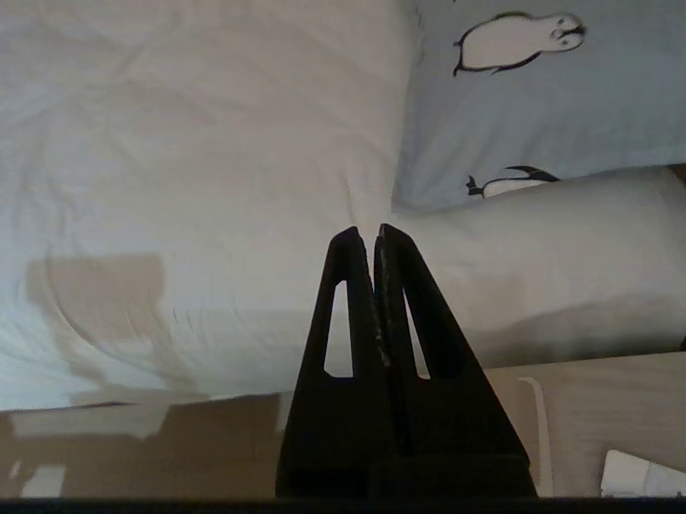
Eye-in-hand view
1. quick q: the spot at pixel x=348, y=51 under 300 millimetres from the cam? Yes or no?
no
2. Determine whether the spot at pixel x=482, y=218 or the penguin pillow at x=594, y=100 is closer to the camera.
the penguin pillow at x=594, y=100
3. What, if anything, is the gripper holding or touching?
The gripper does not appear to be holding anything.
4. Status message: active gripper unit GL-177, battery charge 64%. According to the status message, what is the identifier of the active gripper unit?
The active gripper unit is identified as GL-177.
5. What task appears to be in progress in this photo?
No clear task is evident.
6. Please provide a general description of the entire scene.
The photo looks down on a bed with white bedding and a grey-blue pillow printed with penguins. A black gripper extends into the view from the bottom edge, and shadows fall across the bedding. Wooden surfaces are visible along the lower part of the photo, with a white object at the lower right.
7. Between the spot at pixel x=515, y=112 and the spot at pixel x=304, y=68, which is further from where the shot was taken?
the spot at pixel x=304, y=68
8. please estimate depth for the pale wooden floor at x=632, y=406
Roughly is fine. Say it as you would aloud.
four hundred fifty-one millimetres
